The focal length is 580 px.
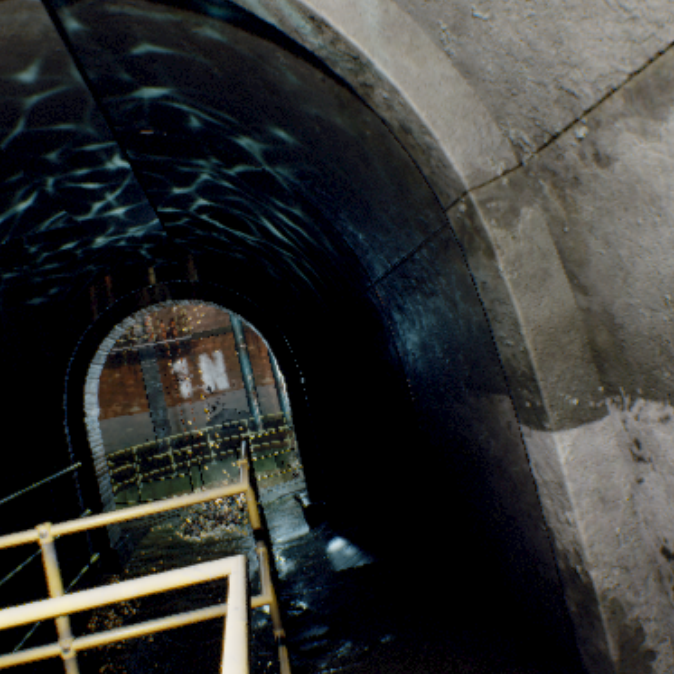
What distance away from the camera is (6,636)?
452cm

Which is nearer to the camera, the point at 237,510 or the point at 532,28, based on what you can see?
the point at 532,28

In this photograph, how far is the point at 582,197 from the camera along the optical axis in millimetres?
2025

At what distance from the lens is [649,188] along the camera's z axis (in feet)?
5.73

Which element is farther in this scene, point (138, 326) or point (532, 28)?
point (138, 326)

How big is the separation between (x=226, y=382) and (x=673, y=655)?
22.3m

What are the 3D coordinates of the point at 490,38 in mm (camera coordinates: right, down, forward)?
(488, -981, 2017)

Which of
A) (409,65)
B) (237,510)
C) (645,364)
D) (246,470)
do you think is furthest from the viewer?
(237,510)

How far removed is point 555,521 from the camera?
2356 millimetres

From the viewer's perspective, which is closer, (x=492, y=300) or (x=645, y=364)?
(x=645, y=364)

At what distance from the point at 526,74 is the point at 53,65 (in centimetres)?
274

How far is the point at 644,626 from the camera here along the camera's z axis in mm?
2203

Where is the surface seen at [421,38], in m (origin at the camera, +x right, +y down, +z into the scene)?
(0.30, -1.11, 2.25)

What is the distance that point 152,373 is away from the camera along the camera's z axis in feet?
73.9

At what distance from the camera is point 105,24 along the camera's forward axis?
3.16 meters

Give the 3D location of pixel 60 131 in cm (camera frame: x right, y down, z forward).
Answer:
(-202, -150, 402)

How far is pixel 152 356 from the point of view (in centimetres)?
2262

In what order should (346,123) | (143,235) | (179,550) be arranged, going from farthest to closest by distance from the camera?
(179,550)
(143,235)
(346,123)

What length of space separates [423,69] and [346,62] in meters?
0.32

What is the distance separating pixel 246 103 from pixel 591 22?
98.3 inches

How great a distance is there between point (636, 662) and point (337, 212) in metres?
3.25

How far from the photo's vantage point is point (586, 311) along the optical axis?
86.9 inches

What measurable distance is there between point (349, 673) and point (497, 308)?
2.18 metres
